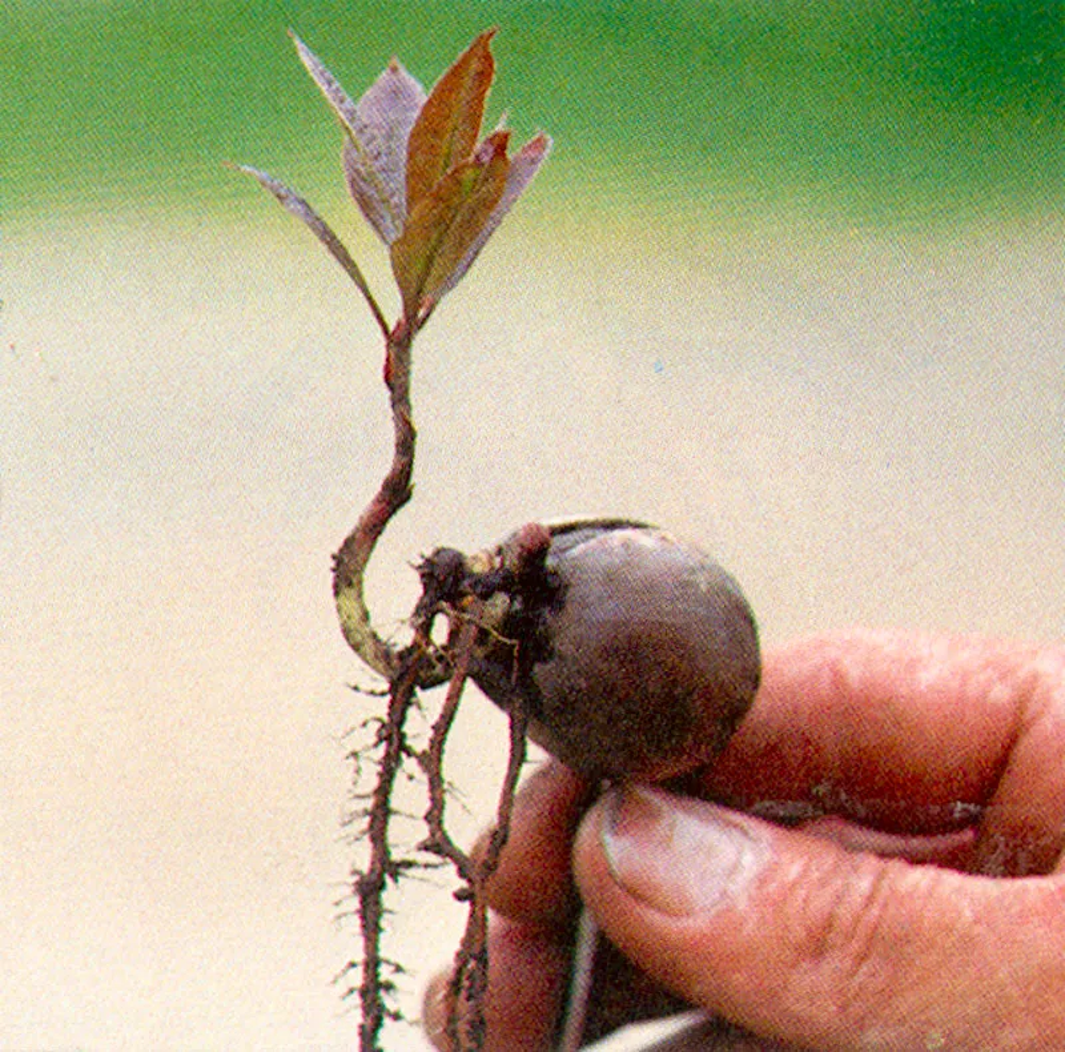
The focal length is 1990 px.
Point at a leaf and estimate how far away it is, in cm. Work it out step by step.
Location: (449, 225)
Opposite edges: (404, 312), (506, 132)
Size in pixels = sqrt((506 - 404)**2 + (312 - 132)**2) = 207 px
Real size ~ 2.4 cm
Depth = focal length * real size / size in pixels = 1990 * 2.4 / 207 = 23.1 cm
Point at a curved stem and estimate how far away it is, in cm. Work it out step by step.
Location: (378, 514)
Opposite edges: (357, 653), (405, 322)
Size in pixels = sqrt((405 - 357)**2 + (653 - 322)**2) = 334 px
Real size ~ 4.1 cm
Depth = focal length * real size / size in pixels = 1990 * 4.1 / 334 = 24.4 cm
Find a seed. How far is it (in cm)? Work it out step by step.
Location: (617, 645)
Opposite edges: (430, 557), (742, 717)
Size in pixels = sqrt((742 - 430)**2 + (717 - 557)**2) = 351 px
Real size ~ 4.4 cm
Depth = focal length * real size / size in pixels = 1990 * 4.4 / 351 = 24.9 cm
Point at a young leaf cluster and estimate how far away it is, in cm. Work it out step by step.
Location: (420, 173)
Opposite edges: (409, 330), (483, 32)
Size in pixels = sqrt((483 - 409)**2 + (330 - 32)**2) = 307 px
Real size ~ 3.7 cm
Depth = focal length * real size / size in pixels = 1990 * 3.7 / 307 = 24.0 cm
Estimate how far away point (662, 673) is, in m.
0.25
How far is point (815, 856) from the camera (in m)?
0.25
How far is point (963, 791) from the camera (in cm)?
31.4
